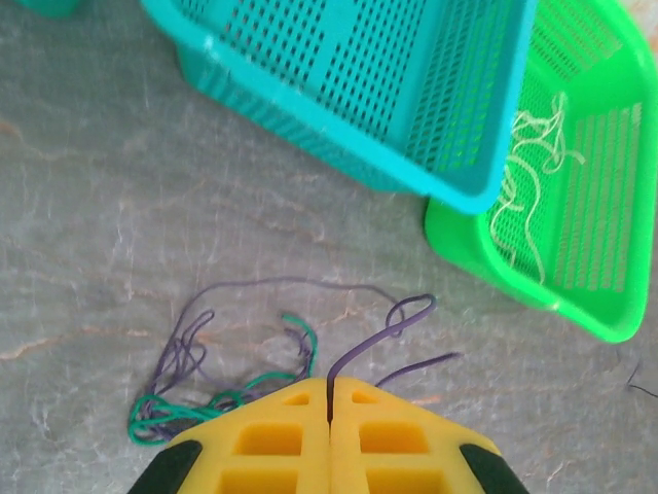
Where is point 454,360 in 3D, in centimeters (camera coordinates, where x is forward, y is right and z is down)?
(40.4, 13.1, 11.3)

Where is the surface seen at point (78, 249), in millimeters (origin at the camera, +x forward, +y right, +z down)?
(254, -155, 1)

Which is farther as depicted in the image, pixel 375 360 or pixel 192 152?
pixel 375 360

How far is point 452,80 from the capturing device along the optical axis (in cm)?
36.9

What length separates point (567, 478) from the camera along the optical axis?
473 mm

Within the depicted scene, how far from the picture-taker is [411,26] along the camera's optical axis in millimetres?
415

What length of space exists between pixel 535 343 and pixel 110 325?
17.45 inches

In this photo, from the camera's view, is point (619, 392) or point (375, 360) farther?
point (619, 392)

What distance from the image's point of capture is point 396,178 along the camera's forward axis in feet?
0.832

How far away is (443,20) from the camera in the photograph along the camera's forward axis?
0.419 meters

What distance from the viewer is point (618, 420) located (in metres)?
0.542

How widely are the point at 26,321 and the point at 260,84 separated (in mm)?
194

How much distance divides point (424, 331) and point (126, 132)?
30.3 cm

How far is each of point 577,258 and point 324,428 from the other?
0.493 metres

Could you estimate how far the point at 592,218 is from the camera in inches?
18.53

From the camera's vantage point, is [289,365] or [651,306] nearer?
[289,365]

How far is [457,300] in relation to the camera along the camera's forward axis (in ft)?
1.358
